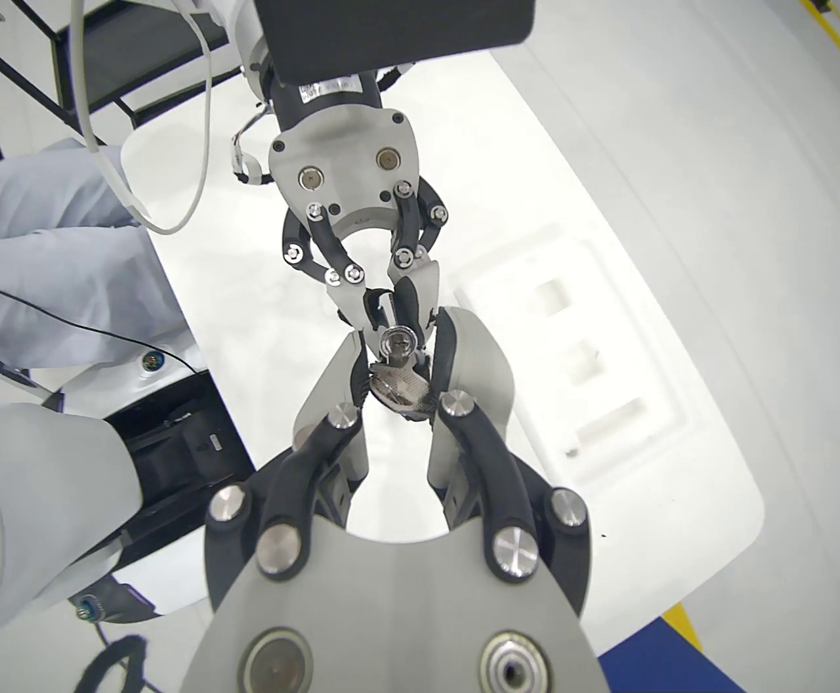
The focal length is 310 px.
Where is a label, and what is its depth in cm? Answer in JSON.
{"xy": [310, 92], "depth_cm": 14.7}
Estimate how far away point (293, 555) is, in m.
0.06
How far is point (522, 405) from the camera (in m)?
0.40
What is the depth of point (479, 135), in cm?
47.0
